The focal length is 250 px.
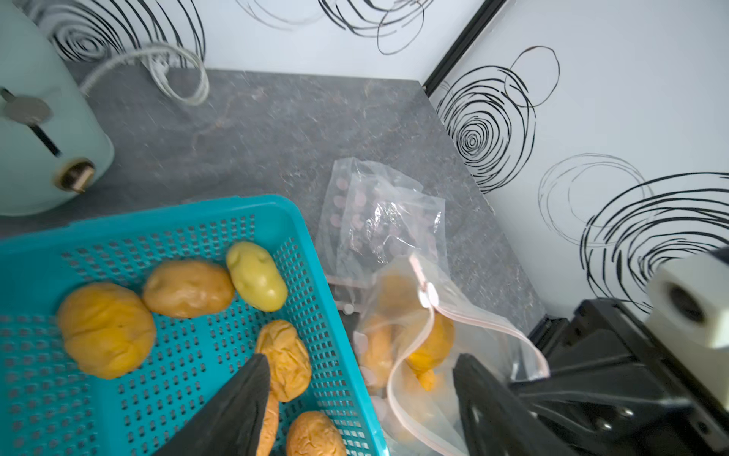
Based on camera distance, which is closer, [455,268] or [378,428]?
[378,428]

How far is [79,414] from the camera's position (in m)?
0.237

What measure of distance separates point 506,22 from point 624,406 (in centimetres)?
76.5

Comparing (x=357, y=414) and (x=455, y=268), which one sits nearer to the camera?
(x=357, y=414)

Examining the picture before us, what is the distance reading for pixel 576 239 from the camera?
0.612 meters

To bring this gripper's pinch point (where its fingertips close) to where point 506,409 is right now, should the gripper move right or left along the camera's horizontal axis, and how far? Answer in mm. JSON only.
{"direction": "right", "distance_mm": 37}

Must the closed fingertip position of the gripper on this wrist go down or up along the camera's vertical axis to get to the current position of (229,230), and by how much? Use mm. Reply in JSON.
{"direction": "up", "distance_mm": 50}

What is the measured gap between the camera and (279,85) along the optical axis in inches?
20.97

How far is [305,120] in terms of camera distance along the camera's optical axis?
1.740ft

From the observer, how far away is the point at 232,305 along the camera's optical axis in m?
0.342

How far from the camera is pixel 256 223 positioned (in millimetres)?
318

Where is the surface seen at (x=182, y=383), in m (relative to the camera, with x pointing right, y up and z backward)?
(-0.205, -0.164, -0.290)

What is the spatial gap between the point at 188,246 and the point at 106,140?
0.177 metres

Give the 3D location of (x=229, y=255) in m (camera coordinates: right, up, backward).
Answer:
(-0.164, -0.029, -0.315)

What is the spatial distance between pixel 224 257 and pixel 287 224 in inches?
3.66

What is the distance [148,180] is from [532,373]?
48.0cm

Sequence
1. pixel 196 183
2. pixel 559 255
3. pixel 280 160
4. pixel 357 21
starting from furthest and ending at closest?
pixel 559 255 → pixel 357 21 → pixel 280 160 → pixel 196 183

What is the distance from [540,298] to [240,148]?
81.2cm

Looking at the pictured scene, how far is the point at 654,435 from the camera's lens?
16.4cm

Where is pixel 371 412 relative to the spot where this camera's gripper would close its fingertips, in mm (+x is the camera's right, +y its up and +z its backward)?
(10, -131, -175)

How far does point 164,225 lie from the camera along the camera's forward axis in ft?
0.834

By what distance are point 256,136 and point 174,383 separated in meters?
0.365

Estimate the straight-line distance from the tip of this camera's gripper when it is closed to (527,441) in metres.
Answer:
0.053

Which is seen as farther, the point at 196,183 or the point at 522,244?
the point at 522,244

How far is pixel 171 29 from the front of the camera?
39.2 cm

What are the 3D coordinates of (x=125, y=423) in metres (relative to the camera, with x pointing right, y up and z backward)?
(-0.242, -0.186, -0.260)

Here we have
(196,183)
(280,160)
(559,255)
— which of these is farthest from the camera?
(559,255)
